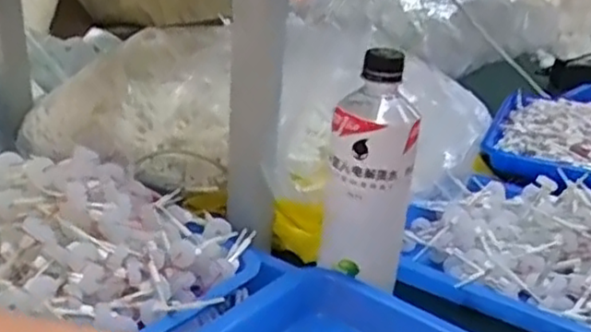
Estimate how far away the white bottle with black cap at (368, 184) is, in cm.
54.2
